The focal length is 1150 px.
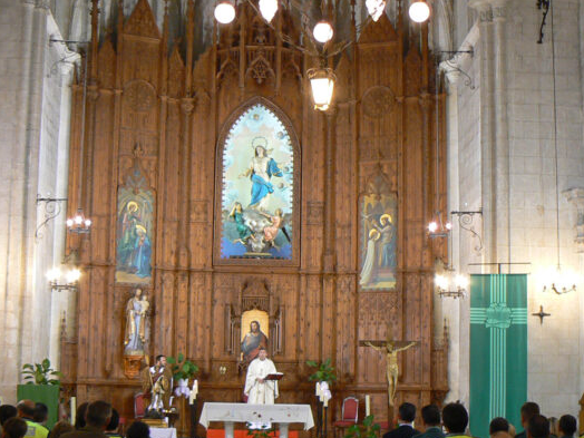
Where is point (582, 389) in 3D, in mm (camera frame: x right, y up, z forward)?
(4391, -2577, 17537)

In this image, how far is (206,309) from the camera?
2333cm

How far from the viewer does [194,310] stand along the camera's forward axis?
916 inches

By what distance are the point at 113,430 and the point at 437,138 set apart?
16.5 metres

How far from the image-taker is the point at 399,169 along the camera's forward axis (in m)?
23.7

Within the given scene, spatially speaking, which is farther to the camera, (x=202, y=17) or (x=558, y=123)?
(x=202, y=17)

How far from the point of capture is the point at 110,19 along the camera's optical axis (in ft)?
80.0

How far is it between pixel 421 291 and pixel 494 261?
5.28 meters

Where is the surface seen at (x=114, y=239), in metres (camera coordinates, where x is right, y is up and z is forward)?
(-3.59, -0.40, 23.13)

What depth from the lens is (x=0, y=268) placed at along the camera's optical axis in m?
17.5

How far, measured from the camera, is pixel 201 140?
941 inches

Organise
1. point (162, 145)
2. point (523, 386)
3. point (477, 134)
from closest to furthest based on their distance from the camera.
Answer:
1. point (523, 386)
2. point (477, 134)
3. point (162, 145)

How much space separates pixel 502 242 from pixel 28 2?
8.43 m

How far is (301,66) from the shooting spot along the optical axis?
24.2 m

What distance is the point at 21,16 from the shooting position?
18231 millimetres

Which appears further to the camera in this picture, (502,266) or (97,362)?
(97,362)

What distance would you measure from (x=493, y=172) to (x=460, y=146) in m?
3.76

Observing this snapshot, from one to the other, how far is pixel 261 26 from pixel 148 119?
10.1 ft

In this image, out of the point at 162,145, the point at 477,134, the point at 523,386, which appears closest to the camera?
the point at 523,386

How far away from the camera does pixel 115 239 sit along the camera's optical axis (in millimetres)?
23160

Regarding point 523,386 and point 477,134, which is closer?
point 523,386

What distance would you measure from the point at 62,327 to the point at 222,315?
3.27 meters

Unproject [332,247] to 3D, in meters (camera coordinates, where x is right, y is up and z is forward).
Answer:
(0.84, -0.60, 23.70)
